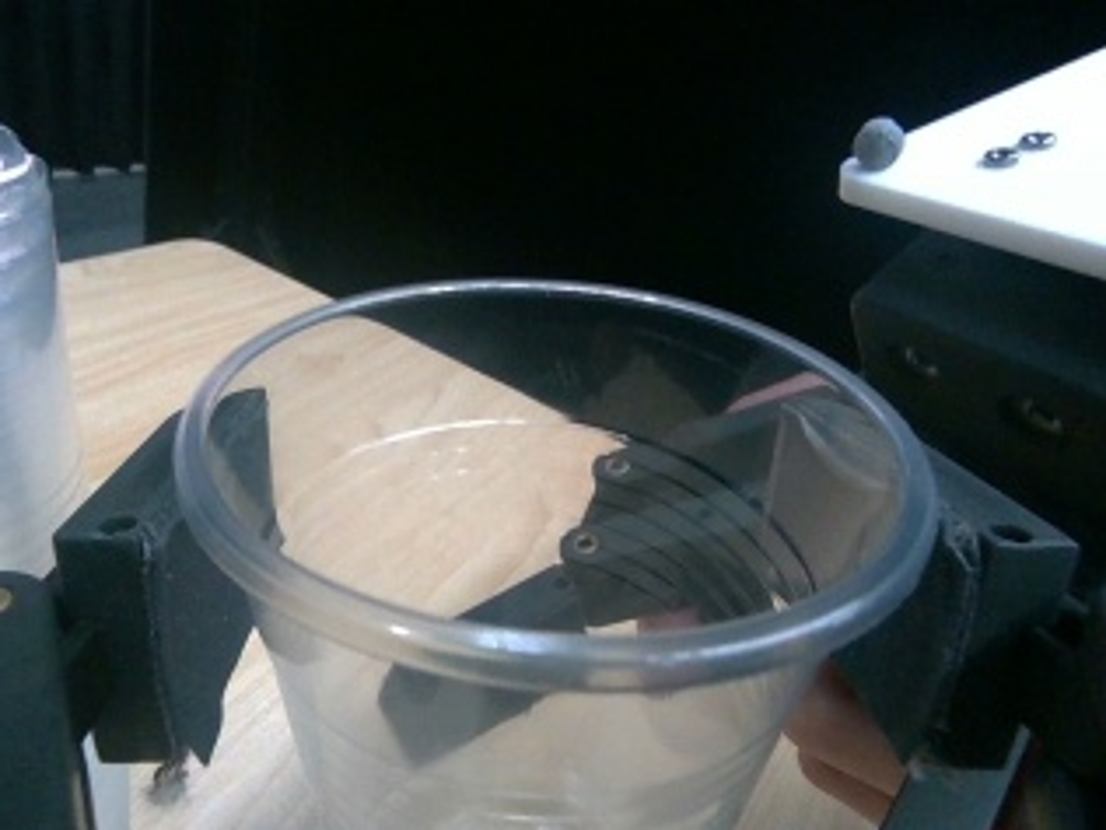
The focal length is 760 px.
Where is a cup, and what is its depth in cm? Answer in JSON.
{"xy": [558, 502], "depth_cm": 14.4}
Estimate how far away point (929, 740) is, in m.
0.08
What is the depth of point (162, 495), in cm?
7.9
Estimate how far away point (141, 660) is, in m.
0.07
